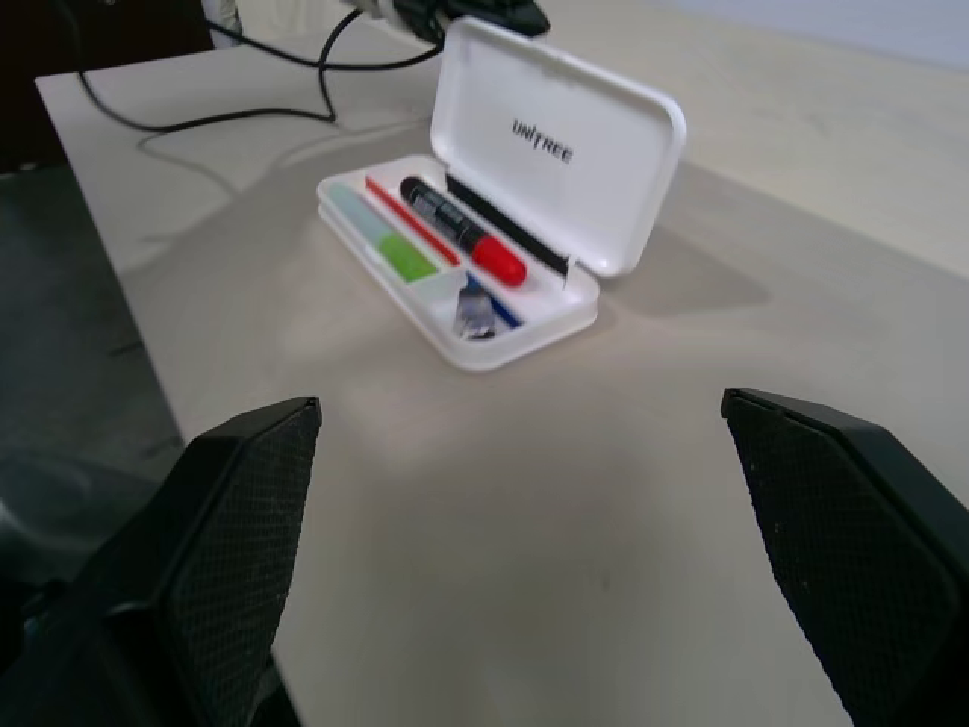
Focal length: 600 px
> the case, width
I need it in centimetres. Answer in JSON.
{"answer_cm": 15.2}
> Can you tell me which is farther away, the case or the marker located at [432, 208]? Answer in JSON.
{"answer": "marker"}
